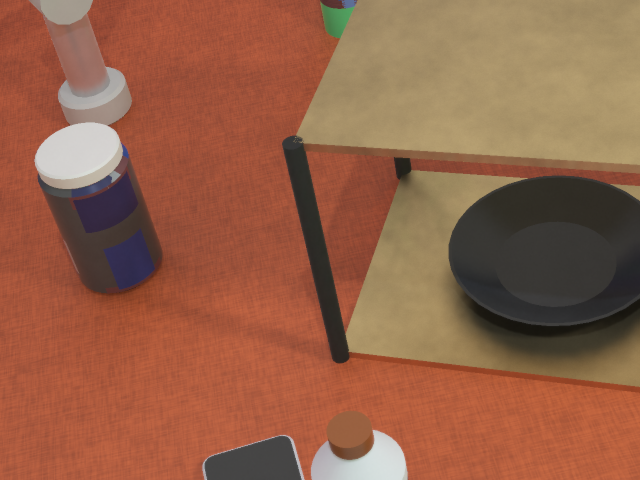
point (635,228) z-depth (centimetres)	102.8
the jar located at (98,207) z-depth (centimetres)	102.8
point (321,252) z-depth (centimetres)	91.3
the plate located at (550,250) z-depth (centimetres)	104.1
